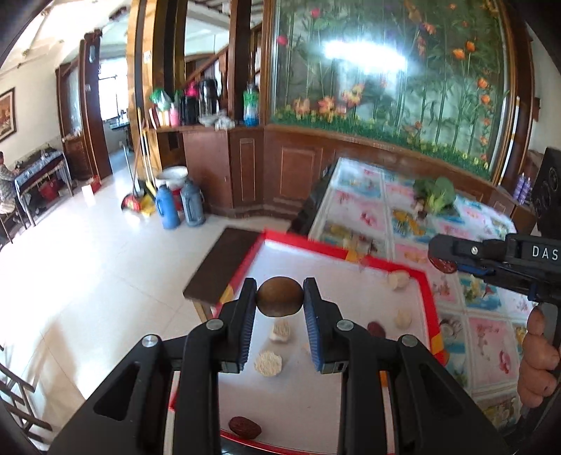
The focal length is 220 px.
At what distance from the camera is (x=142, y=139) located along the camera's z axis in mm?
1524

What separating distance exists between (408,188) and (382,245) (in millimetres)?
346

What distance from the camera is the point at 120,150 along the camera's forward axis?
3.355 m

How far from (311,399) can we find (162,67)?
2.193 meters

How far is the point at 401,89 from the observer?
3.215ft

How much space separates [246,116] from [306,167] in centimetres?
55.1

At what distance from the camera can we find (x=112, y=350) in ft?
2.445

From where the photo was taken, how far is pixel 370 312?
240mm

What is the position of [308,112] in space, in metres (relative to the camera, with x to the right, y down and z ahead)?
(0.199, -0.779, 1.257)

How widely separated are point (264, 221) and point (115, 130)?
157.10 inches

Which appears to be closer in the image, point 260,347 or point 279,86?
point 260,347

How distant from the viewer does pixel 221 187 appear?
1.561 metres

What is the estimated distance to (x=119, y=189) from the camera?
2183 mm

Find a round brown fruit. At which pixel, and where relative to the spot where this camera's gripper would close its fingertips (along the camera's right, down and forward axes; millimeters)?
[280,296], offset (2, -1, -23)

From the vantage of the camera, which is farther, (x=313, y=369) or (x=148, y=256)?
(x=148, y=256)

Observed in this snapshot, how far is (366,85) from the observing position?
41.16 inches

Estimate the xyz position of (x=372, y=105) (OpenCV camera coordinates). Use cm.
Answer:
(60.9, -80.4, 111.3)

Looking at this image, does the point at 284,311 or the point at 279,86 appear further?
the point at 279,86

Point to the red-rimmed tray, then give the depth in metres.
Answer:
(385, 263), 0.284 metres
